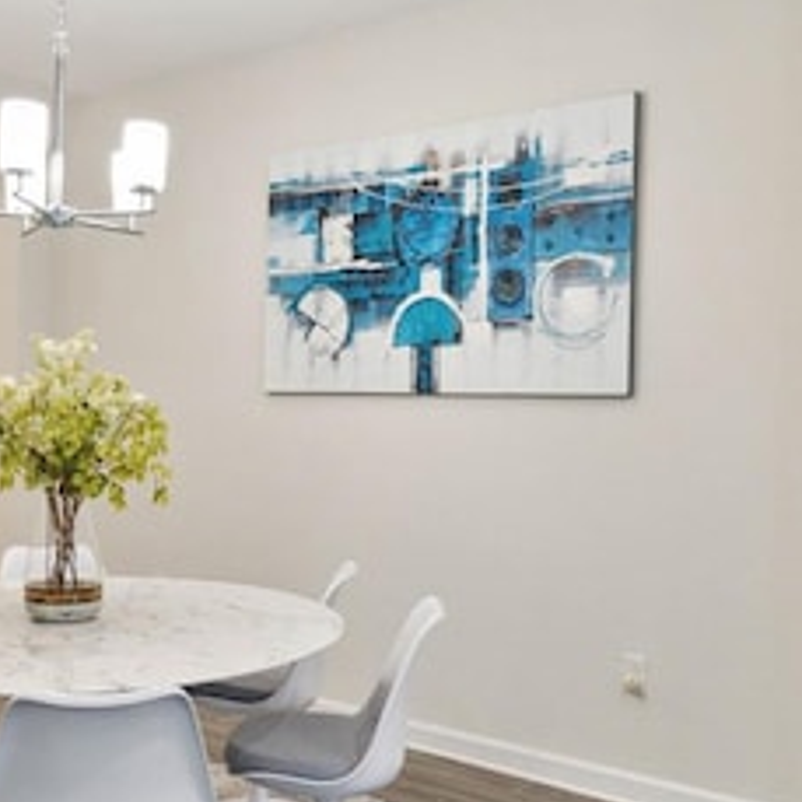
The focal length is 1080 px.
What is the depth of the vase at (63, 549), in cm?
248.2
